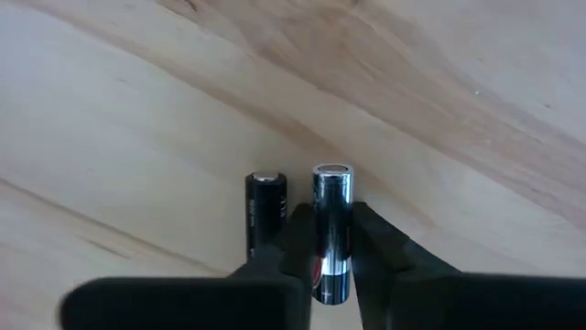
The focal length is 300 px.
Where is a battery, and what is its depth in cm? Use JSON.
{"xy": [332, 174], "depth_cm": 9.0}
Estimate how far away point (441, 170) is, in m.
0.098
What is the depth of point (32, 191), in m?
0.095
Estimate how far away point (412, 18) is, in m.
0.086
